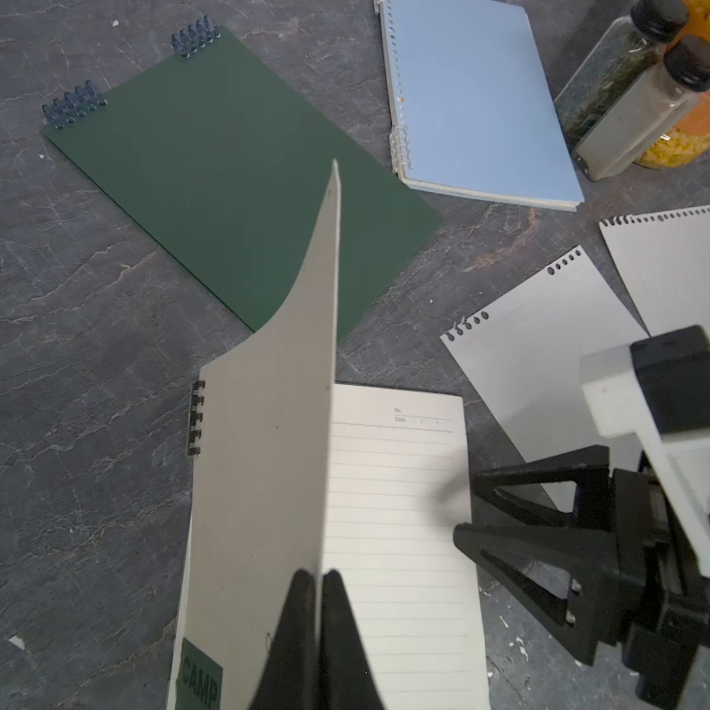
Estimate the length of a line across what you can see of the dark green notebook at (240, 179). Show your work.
Actual size ≈ 26.4 cm
Opposite edges: (127, 81), (376, 298)
Size in pixels = √((376 − 127)² + (298 − 81)²) = 330 px
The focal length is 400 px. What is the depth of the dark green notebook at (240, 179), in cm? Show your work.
Distance = focal length × actual size ÷ size in pixels = 400 × 26.4 ÷ 330 = 32.0 cm
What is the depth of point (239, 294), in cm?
28.5
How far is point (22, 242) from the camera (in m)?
0.268
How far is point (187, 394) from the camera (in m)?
0.257
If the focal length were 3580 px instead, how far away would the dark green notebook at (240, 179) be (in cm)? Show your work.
Distance = focal length × actual size ÷ size in pixels = 3580 × 26.4 ÷ 330 = 286.4 cm
